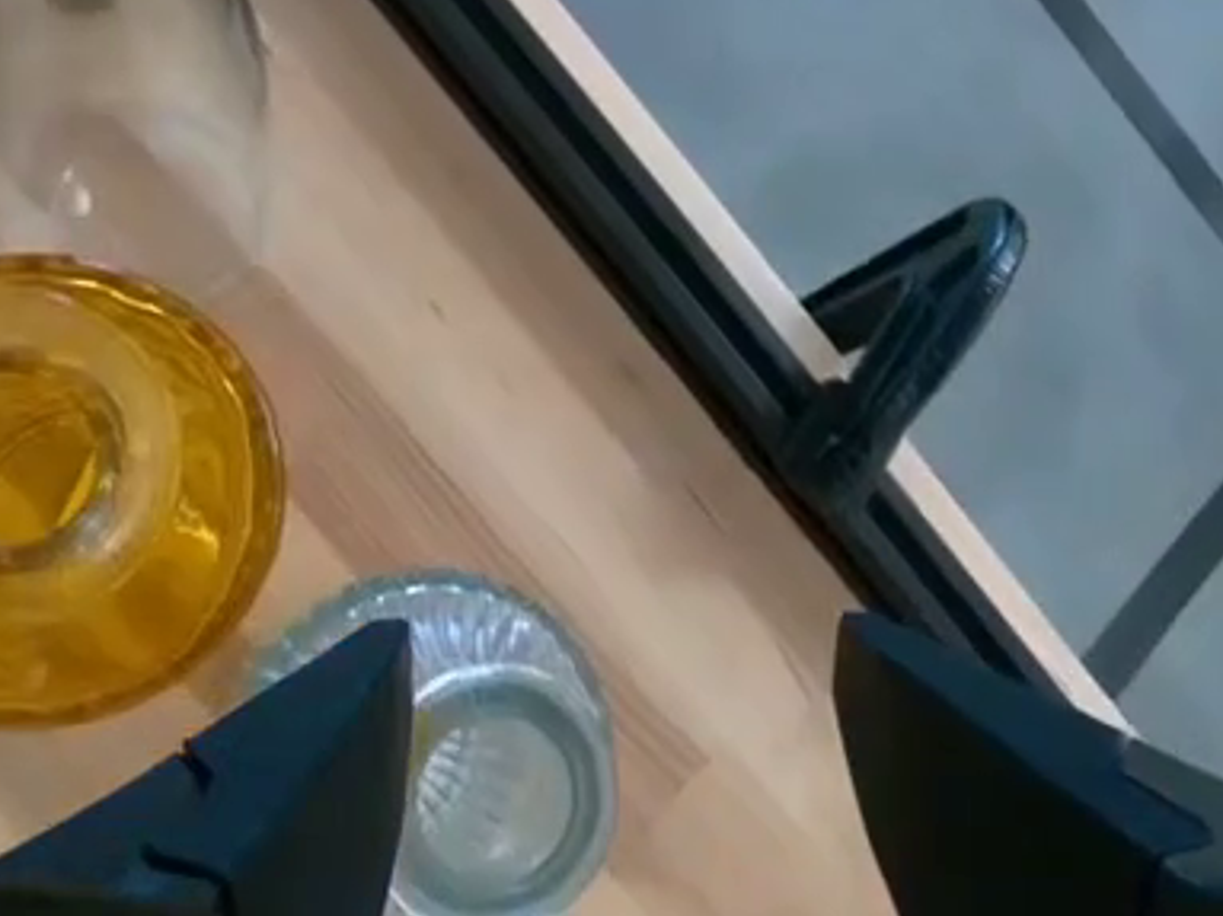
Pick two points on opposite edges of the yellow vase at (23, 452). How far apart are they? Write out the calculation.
Actual span ~ 7.0 cm
Edges: (23, 256), (23, 722)
Apparent span = 722 - 256 = 466 px
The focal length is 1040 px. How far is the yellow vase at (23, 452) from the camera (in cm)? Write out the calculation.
Depth = focal length * actual span / apparent span = 1040 * 7.0 / 466 = 15.6 cm
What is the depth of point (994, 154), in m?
1.423
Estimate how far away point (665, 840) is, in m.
0.255
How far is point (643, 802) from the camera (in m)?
0.255
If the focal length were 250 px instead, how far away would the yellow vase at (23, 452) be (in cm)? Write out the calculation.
Depth = focal length * actual span / apparent span = 250 * 7.0 / 466 = 3.8 cm
